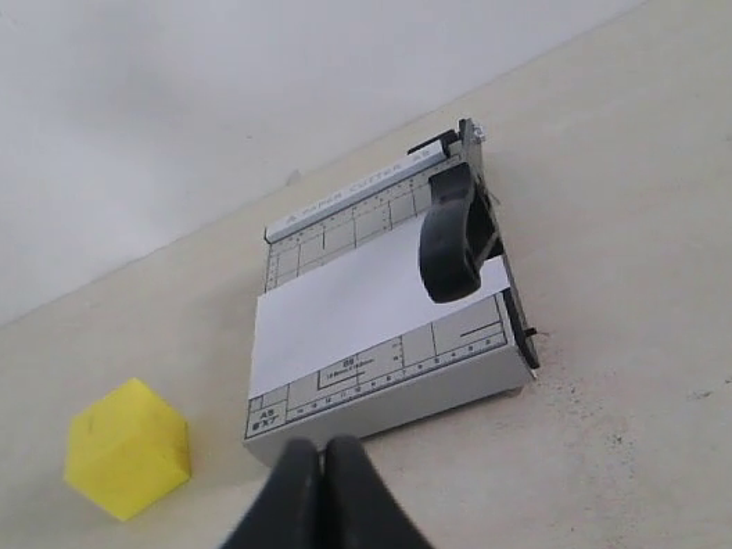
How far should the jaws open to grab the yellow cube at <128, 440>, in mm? Close to 87 mm.
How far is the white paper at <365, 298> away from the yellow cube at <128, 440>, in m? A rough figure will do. Best guess: 0.18 m.
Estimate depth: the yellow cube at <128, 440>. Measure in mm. Maybe 458 mm.
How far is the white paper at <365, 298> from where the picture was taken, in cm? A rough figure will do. It's about 45 cm away.
